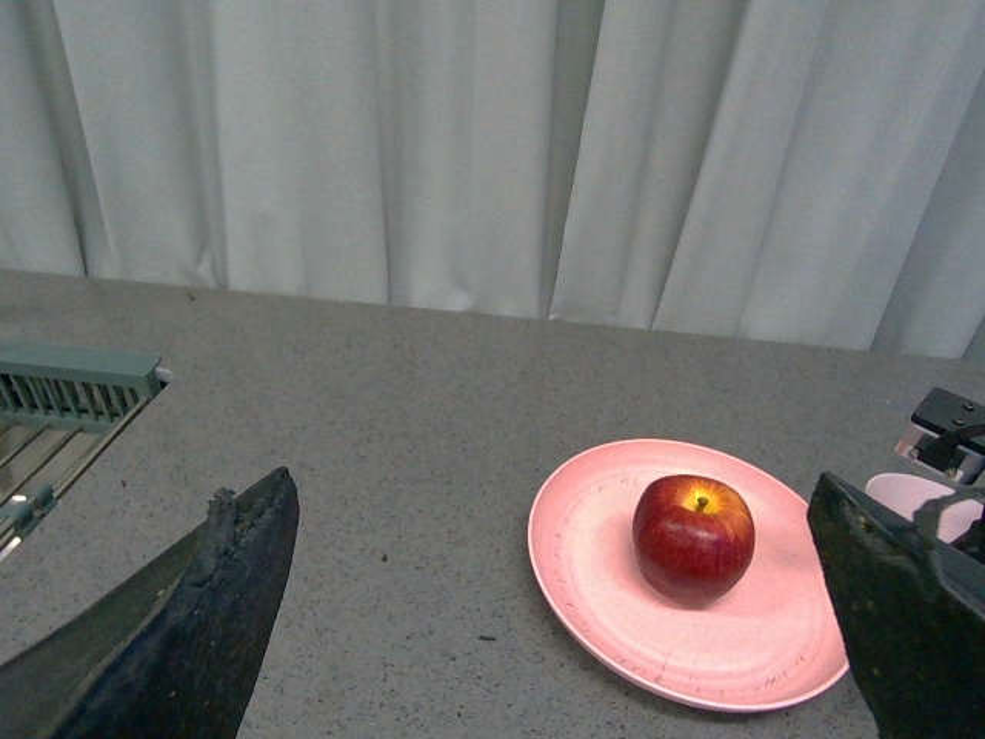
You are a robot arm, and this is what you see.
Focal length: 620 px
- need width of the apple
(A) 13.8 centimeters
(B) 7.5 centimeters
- (B) 7.5 centimeters
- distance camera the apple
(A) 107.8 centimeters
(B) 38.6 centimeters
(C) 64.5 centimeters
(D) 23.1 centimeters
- (B) 38.6 centimeters
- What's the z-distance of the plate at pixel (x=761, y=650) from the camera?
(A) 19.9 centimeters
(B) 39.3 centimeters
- (B) 39.3 centimeters
